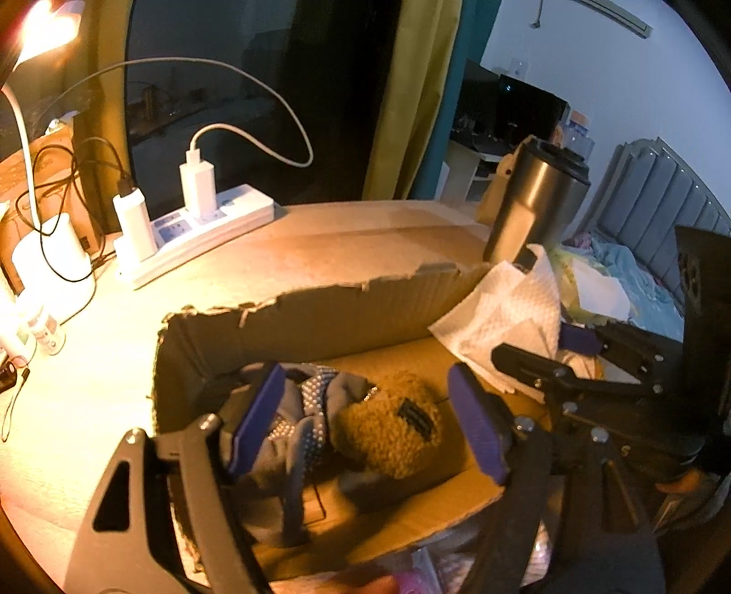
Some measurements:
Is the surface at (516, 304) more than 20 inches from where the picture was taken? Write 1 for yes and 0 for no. 0
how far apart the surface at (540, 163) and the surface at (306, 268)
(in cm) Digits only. 25.5
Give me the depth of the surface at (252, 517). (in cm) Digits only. 10.8
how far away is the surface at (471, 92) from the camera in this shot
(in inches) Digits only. 41.0
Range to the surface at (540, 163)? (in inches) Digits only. 8.2
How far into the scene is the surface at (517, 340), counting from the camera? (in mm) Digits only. 168
